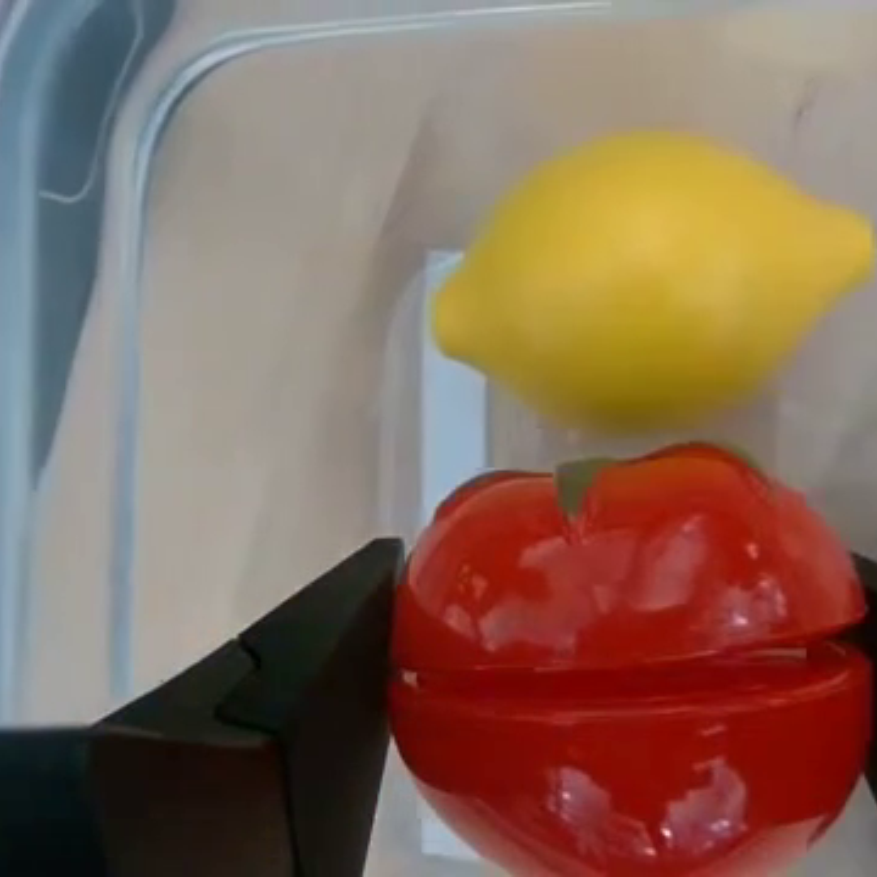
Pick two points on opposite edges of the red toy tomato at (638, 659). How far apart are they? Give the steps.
Physical size ≈ 4.9 cm
Edges: (395, 664), (860, 656)
Size in the image = sqrt((860 - 395)^2 + (664 - 656)^2) = 465 px
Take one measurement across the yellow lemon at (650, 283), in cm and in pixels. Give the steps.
Physical size ≈ 4.2 cm
Edges: (505, 196), (780, 361)
Size in the image = sqrt((780 - 505)^2 + (361 - 196)^2) = 321 px
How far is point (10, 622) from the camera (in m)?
0.17
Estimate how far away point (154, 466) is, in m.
0.16
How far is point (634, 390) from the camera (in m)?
0.10
